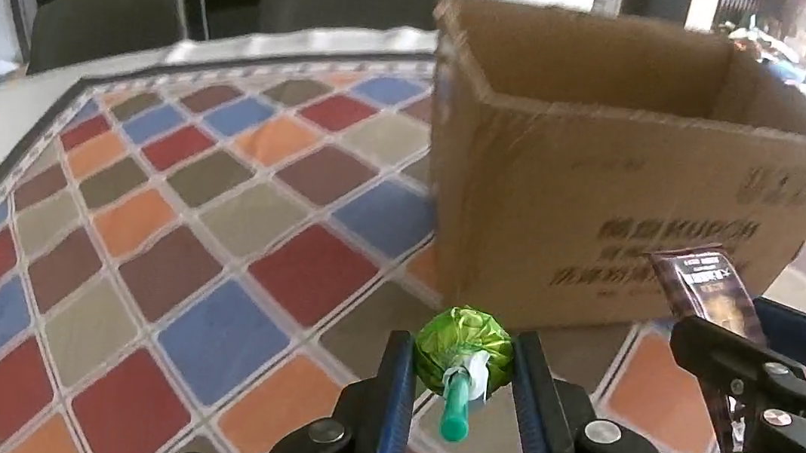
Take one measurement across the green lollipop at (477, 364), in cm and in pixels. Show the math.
Real size ≈ 2.3 cm
Edges: (426, 386), (512, 351)
Size in the image = √((512 − 426)² + (386 − 351)²) = 93 px
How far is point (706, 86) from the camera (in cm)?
31.5
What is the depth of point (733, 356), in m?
0.120
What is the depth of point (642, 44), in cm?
28.9
